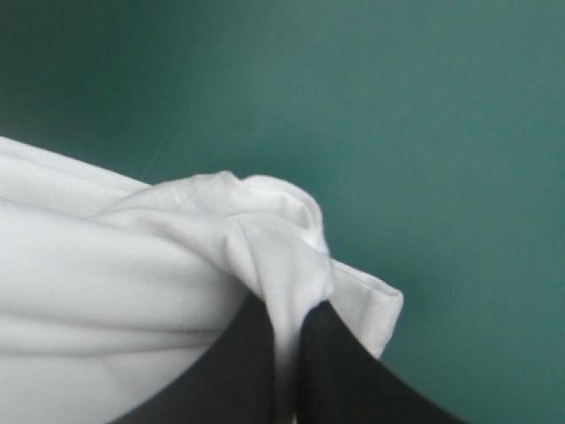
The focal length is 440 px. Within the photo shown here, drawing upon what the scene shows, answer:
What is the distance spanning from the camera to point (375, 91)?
154mm

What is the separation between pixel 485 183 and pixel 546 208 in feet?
0.077

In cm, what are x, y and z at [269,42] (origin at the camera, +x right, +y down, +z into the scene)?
(-0.4, -5.2, 15.3)

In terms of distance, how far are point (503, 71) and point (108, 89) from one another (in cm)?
13.8

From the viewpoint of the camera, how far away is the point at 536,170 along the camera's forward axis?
0.155 metres

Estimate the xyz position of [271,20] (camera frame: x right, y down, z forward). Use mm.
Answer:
(-3, -60, 153)

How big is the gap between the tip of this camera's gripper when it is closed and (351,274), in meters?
0.036

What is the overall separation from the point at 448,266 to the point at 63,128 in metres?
0.142

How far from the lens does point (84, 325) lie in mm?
136

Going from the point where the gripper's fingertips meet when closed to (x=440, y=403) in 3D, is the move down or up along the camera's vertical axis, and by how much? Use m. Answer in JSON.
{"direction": "down", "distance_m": 0.042}

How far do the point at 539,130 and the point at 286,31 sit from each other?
9.6 cm

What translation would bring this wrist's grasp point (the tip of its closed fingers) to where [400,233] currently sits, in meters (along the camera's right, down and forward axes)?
(0.041, -0.017, 0.032)

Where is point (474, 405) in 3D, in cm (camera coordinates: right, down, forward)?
(6.7, 7.4, 15.2)

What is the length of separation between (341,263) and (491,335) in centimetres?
5.9

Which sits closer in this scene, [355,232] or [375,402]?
[375,402]

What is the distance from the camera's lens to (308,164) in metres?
0.154

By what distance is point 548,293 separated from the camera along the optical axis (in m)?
0.156

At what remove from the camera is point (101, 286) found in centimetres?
13.4

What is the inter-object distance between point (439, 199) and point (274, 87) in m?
0.070

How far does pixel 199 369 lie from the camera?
7.4 centimetres

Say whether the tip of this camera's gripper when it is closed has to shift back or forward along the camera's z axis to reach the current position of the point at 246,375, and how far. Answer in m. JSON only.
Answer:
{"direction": "back", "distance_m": 0.050}

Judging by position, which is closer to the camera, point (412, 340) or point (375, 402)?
point (375, 402)

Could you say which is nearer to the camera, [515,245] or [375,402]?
[375,402]

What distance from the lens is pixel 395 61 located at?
15.4cm

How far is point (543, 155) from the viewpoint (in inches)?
6.10
